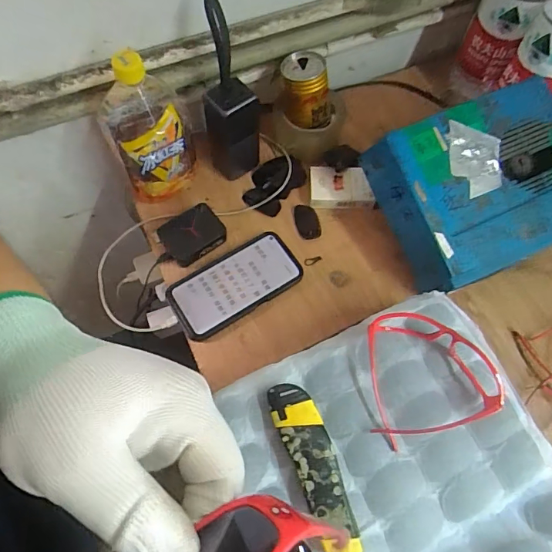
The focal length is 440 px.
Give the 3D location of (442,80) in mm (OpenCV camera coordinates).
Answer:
(286, -335, 753)

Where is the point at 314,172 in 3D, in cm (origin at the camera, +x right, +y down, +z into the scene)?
(5.3, -14.4, 60.9)

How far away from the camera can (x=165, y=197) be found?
0.603 metres

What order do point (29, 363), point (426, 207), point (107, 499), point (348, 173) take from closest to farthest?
point (107, 499)
point (29, 363)
point (426, 207)
point (348, 173)

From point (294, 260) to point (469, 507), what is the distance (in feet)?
1.077

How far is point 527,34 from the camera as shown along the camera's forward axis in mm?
575

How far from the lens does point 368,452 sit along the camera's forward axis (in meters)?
0.391

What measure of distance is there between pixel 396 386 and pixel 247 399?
0.465 ft

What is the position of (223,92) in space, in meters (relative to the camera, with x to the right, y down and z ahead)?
(-0.063, -0.223, 0.536)

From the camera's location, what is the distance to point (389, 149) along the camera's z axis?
1.616ft

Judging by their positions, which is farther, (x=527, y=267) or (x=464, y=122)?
(x=527, y=267)

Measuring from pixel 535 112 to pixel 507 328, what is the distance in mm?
265

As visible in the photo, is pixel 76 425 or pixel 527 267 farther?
pixel 527 267

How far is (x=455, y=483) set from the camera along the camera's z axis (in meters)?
0.385

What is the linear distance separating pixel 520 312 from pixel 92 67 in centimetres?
60.0

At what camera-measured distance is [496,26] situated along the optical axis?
24.10 inches

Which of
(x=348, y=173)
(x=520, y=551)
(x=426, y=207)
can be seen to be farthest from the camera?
(x=348, y=173)

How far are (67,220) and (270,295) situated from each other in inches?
15.63

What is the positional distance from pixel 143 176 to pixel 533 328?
0.529m

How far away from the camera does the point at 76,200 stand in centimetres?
70.2

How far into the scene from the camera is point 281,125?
63.1cm

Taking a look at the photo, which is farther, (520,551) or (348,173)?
(348,173)

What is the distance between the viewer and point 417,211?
505 mm
